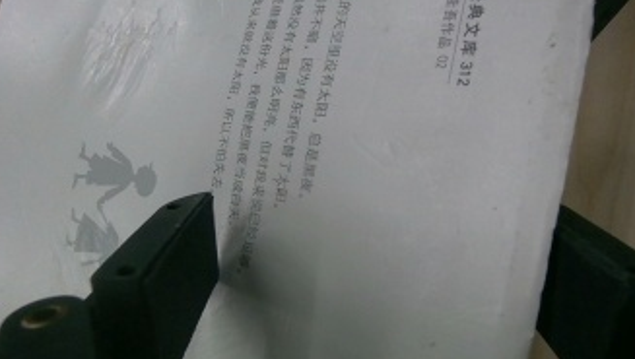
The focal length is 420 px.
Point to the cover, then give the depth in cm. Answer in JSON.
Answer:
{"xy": [344, 105], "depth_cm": 8.8}

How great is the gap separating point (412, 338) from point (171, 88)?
87 mm

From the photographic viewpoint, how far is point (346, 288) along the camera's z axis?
0.081 metres

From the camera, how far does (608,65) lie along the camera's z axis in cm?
16.0

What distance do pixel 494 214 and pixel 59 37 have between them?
0.168 m

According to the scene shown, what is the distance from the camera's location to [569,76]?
7.8 centimetres

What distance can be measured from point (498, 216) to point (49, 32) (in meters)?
0.177

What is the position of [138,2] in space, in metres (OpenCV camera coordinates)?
(-0.056, -0.056, 0.134)

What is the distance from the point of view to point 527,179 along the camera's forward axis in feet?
0.231

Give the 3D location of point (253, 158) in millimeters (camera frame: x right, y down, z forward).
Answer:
(-15, -5, 96)

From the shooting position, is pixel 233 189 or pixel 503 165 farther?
pixel 233 189

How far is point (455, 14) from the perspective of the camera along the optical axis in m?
0.082

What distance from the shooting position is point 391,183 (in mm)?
81

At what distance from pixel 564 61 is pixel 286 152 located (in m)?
0.056

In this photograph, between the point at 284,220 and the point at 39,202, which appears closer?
the point at 284,220

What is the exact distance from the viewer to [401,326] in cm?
7.6

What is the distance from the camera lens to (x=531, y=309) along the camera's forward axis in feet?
0.224
